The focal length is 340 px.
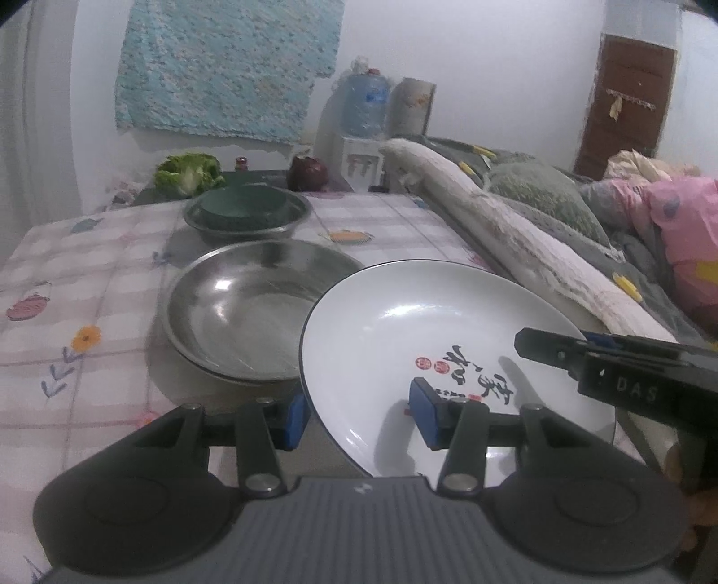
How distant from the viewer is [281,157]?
1952mm

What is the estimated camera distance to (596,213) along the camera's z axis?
2.172ft

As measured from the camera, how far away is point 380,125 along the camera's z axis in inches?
70.85

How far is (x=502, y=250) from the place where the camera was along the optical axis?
493 mm

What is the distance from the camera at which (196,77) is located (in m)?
1.438

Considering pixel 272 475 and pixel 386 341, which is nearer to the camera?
pixel 272 475

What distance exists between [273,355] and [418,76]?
2.186 m

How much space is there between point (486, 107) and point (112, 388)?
2.589 meters

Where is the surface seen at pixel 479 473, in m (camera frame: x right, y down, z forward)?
(0.025, 0.036, 0.063)

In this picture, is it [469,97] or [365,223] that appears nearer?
[365,223]

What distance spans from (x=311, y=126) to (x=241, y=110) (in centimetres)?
46.4

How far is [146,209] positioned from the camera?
1.539ft

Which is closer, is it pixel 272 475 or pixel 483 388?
pixel 272 475

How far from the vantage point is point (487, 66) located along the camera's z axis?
5.915 feet

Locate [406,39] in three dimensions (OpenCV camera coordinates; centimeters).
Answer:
(28.3, -168.2, 160.4)

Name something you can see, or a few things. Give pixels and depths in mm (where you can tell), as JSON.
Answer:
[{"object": "empty steel bowl", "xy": [251, 306], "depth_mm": 310}, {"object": "red onion", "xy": [308, 173], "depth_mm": 680}, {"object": "checked floral cloth", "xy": [81, 279], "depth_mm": 302}, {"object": "water dispenser", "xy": [364, 117]}, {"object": "white plate", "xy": [431, 315], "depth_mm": 217}, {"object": "dark green bowl", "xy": [245, 205], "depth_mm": 391}]

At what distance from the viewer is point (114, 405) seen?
0.648ft

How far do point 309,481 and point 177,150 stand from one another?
87.16 inches
